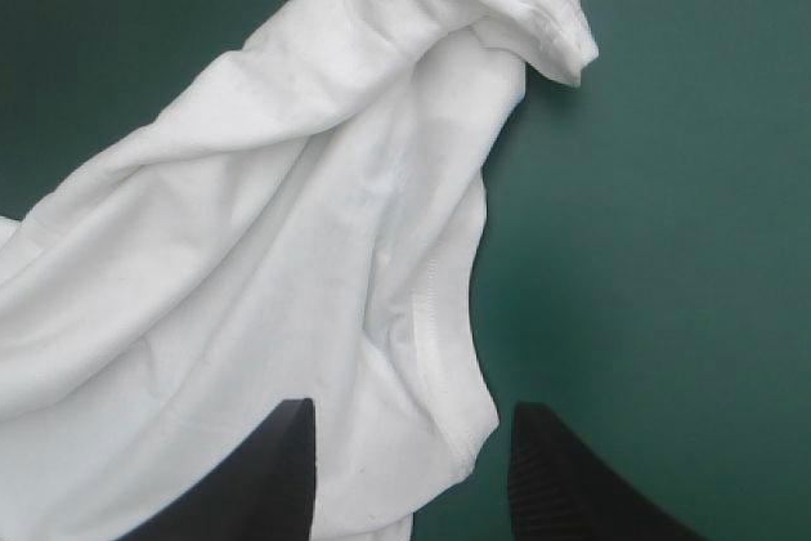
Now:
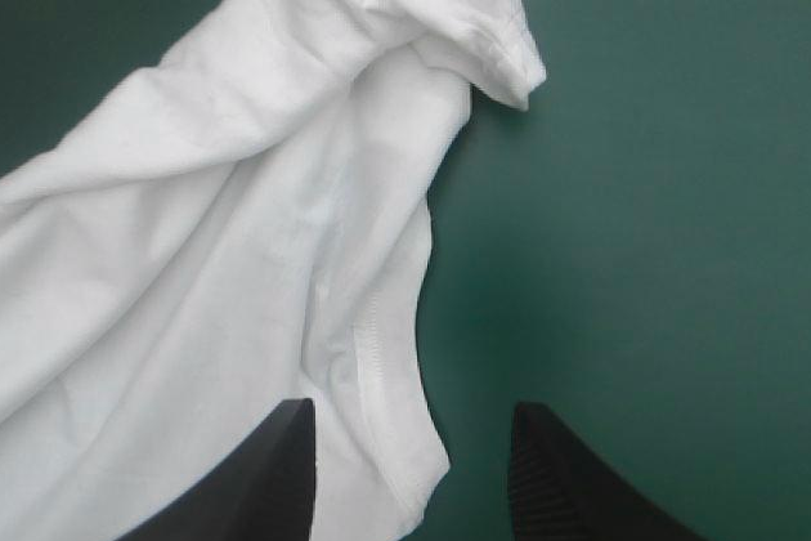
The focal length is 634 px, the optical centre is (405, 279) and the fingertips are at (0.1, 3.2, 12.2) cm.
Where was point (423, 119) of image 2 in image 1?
[481, 96]
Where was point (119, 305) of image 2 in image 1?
[203, 267]
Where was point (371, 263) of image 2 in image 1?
[430, 231]
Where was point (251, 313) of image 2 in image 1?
[320, 277]
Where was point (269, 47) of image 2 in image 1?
[343, 29]
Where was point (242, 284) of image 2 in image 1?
[313, 249]
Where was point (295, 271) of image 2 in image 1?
[360, 238]
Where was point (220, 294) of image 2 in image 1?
[293, 258]
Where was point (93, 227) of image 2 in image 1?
[183, 194]
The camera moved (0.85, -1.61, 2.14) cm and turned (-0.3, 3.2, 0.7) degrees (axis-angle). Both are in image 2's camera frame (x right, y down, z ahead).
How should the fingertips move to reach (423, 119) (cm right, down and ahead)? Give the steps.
Match in image 1: (481, 96)
Lens distortion: small
With the camera's turn undone = (481, 96) rotated by (0.3, -3.2, -0.7) degrees = (443, 93)
Disparity in y = 93 - 119 = -26 px
Pixels from centre = 93 - 279 = -186 px
Depth = (focal length · move down - pixels from centre · move ahead) / disparity = (634 · (-1.61) - (-186) · 2.14) / (-26) = (-1020.74 - (-398.04)) / (-26) = -622.7 / (-26) = 24.0 cm
Right of the camera = (x - centre x) · depth / focal length = (423 - 405) · 24.0 / 634 = 0.7 cm
Down from the camera = (y - centre y) · depth / focal length = (119 - 279) · 24.0 / 634 = -6.1 cm
Offset = (right, down, depth) - fingertips = (0.7, -6.1, 24.0) - (0.1, 3.2, 12.2) = (0.6, -9.3, 11.8) cm
Would closing now pinch that exact spot? no
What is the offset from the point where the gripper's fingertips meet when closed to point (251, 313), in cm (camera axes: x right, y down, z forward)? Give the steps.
Match in image 1: (320, 277)
Lens distortion: small
With the camera's turn undone = (320, 277) rotated by (0.3, -3.2, -0.7) degrees = (284, 275)
Disparity in y = 275 - 313 = -38 px
Pixels from centre = 275 - 279 = -4 px
Depth = (focal length · move down - pixels from centre · move ahead) / disparity = (634 · (-1.61) - (-4) · 2.14) / (-38) = (-1020.74 - (-8.56)) / (-38) = -1012.18 / (-38) = 26.6 cm
Right of the camera = (x - centre x) · depth / focal length = (251 - 405) · 26.6 / 634 = -6.5 cm
Down from the camera = (y - centre y) · depth / focal length = (313 - 279) · 26.6 / 634 = 1.4 cm
Offset = (right, down, depth) - fingertips = (-6.5, 1.4, 26.6) - (0.1, 3.2, 12.2) = (-6.6, -1.8, 14.4) cm
Would closing now pinch that exact spot? no
